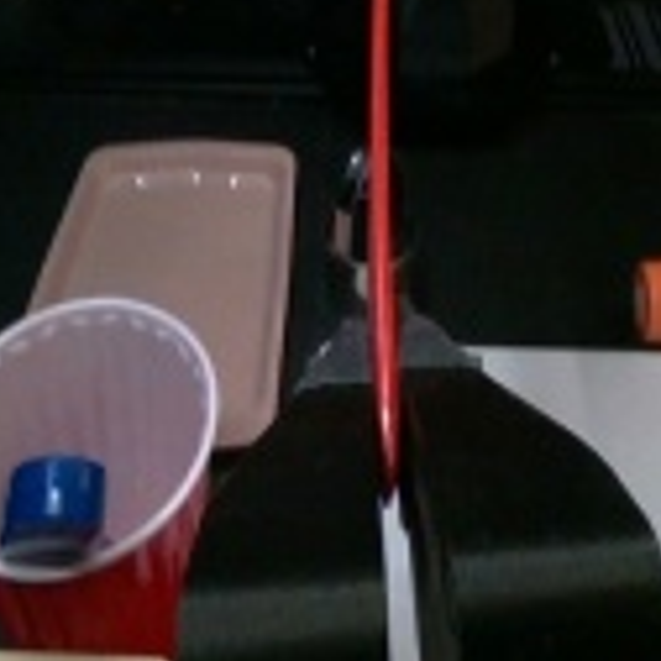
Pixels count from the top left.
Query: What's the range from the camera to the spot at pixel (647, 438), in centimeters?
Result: 39.2 cm.
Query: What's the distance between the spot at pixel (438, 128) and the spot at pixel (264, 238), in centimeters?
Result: 14.6 cm.
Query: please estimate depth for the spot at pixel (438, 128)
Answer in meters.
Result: 0.555 m.
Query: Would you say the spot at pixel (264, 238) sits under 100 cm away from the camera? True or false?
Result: True.
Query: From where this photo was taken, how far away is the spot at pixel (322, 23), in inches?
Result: 24.0 in.
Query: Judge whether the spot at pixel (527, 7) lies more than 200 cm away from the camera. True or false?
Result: False.
